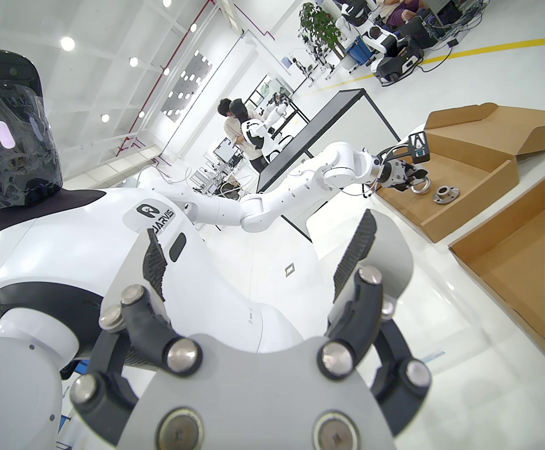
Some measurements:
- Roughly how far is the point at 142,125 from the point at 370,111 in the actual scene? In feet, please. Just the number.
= 19.9
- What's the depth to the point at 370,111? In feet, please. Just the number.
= 3.1
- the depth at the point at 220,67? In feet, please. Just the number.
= 15.5
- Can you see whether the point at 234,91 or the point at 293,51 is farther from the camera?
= point at 234,91
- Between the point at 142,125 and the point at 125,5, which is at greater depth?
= point at 142,125
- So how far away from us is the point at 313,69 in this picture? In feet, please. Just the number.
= 13.9
